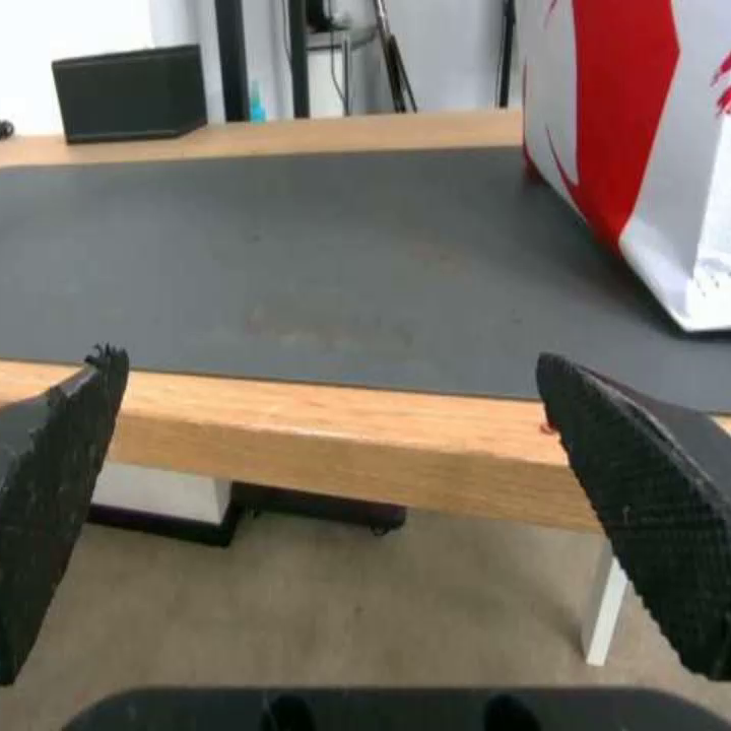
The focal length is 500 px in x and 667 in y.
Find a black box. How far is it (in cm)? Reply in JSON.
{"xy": [142, 94], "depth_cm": 73.9}
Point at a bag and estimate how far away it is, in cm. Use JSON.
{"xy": [654, 94], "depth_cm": 21.3}
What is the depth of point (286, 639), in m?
1.069
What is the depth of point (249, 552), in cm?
124.6
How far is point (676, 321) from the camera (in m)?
0.220
